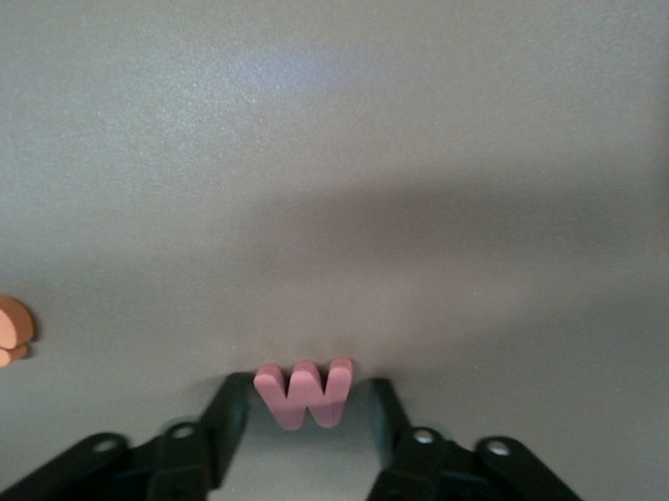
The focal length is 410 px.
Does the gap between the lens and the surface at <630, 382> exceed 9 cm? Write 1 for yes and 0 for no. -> 1
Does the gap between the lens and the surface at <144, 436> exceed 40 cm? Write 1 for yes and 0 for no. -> 0
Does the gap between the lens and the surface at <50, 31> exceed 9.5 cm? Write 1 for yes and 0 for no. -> 1
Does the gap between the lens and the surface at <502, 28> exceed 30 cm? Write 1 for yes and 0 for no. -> 0
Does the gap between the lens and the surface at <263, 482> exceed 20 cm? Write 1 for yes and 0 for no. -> 0
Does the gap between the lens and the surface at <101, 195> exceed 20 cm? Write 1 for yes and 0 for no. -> 0
